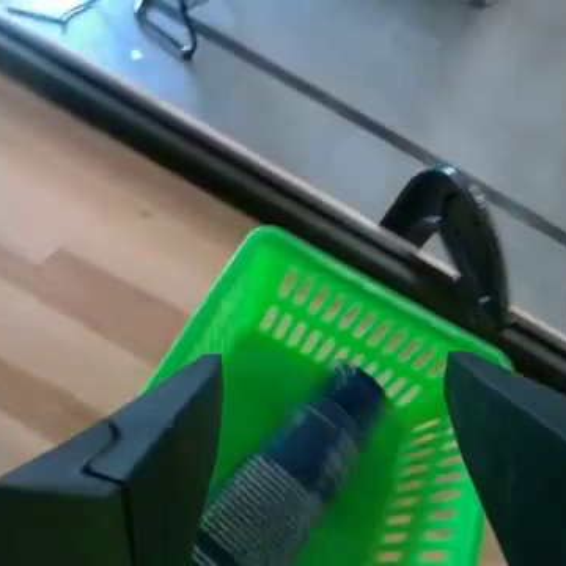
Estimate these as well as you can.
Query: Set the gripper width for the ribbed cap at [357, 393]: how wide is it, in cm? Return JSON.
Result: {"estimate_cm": 2.3}
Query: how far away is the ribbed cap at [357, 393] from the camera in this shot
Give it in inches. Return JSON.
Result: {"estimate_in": 7.8}
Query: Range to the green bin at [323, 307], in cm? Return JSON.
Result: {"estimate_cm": 20.1}
